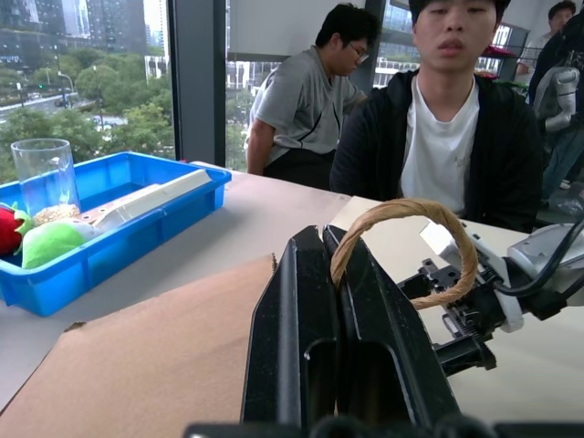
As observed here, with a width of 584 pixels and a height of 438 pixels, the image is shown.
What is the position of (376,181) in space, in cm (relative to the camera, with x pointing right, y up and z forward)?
(20.5, 9.5, 85.2)

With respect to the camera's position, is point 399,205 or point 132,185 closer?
point 399,205

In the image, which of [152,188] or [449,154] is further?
[449,154]

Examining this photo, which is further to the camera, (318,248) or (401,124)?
(401,124)

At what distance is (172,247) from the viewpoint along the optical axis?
1.583 feet

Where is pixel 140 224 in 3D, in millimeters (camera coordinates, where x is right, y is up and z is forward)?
(-178, -5, 432)

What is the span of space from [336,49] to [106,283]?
965mm

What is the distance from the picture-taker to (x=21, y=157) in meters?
0.426

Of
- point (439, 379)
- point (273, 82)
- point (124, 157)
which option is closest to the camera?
point (439, 379)

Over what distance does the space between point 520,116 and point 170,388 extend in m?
0.904

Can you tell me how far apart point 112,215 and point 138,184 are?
0.915 ft

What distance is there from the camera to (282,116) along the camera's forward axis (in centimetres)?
105.1

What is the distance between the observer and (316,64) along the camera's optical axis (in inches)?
42.39

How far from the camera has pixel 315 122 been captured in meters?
1.122

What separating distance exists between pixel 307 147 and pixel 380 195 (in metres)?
0.365

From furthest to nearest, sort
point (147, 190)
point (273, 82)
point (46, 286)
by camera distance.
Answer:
point (273, 82)
point (147, 190)
point (46, 286)

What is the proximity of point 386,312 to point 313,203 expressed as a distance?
687 mm

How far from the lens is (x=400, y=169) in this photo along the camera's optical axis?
843 millimetres

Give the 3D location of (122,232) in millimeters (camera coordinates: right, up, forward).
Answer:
(-189, -13, 408)

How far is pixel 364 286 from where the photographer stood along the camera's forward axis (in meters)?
0.067

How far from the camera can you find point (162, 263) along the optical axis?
450 mm

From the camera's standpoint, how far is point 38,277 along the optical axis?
33.0 centimetres

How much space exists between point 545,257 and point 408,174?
0.609 metres
